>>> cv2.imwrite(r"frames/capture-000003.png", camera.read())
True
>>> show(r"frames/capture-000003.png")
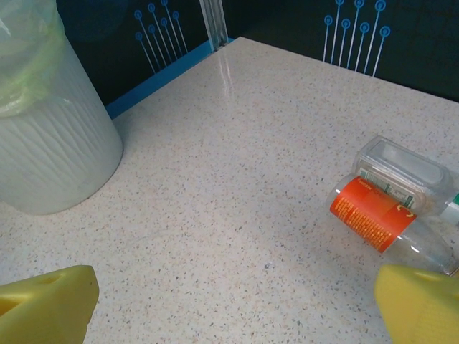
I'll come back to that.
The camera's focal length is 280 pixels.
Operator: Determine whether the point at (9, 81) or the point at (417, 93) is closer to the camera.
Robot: The point at (9, 81).
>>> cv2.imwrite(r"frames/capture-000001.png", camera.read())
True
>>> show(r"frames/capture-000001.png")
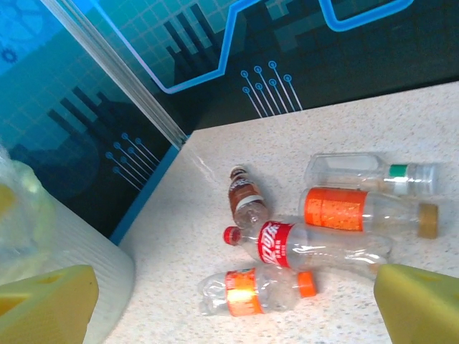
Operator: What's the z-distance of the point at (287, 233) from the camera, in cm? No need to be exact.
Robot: Approx. 36 centimeters.
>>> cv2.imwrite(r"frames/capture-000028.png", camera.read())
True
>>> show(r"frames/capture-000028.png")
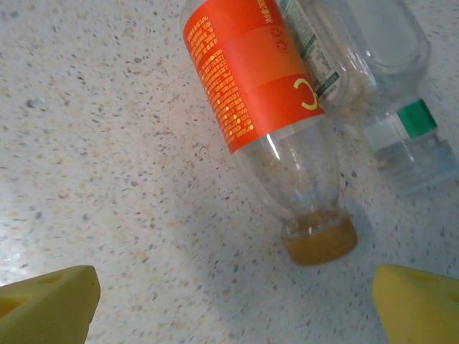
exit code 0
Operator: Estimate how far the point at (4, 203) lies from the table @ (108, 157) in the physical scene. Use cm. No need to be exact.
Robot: Approx. 6 centimeters.
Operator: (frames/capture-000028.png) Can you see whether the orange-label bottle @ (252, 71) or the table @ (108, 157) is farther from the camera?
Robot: The table.
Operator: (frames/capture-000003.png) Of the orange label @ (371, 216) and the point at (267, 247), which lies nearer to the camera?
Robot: The orange label @ (371, 216).
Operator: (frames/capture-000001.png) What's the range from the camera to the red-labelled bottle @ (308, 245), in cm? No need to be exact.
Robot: Approx. 35 centimeters.
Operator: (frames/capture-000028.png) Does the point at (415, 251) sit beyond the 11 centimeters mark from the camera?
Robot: Yes.
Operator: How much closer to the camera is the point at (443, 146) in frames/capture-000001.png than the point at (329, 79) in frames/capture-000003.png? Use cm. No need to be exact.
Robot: 16 centimeters.
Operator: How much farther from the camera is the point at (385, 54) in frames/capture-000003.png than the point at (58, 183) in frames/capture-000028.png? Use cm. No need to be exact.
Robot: 33 centimeters.
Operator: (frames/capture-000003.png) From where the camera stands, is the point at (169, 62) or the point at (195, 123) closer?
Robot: The point at (195, 123).
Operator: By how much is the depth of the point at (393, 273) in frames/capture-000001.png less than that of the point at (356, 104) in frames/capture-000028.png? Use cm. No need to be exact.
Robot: 9 centimeters.
